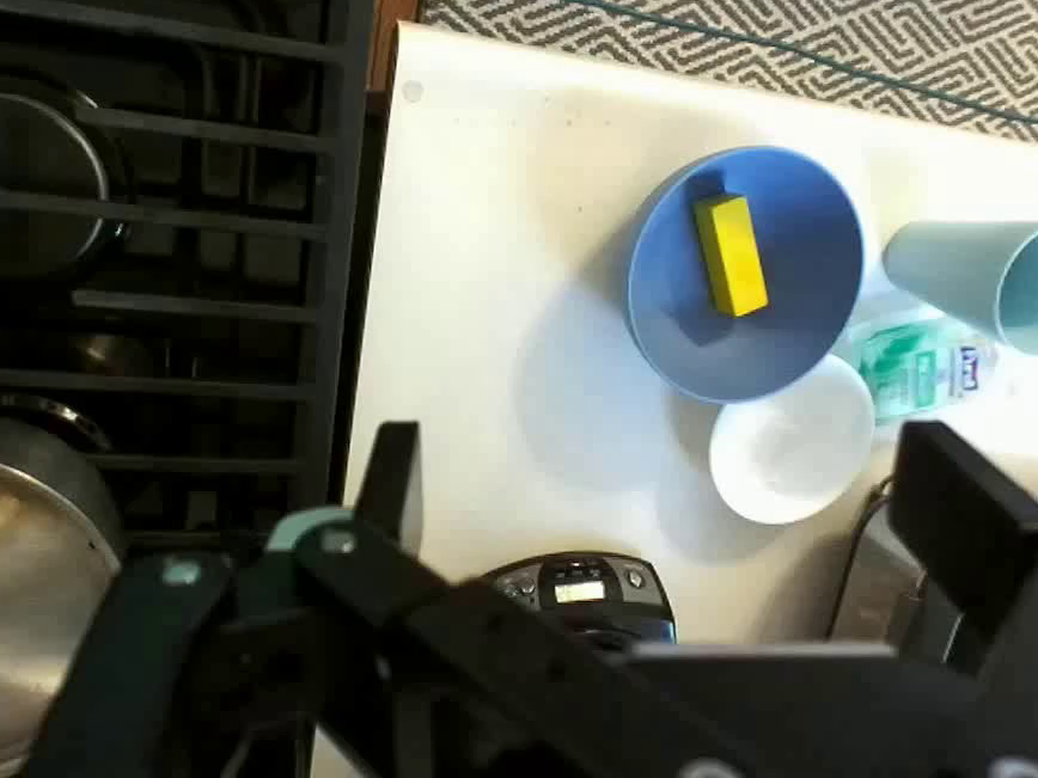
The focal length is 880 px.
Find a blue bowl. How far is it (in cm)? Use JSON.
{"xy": [799, 276], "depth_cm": 57.4}
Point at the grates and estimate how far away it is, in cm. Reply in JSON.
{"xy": [226, 383], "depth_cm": 52.7}
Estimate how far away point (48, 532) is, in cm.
44.0
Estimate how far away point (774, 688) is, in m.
0.092
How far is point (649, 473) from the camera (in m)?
0.639
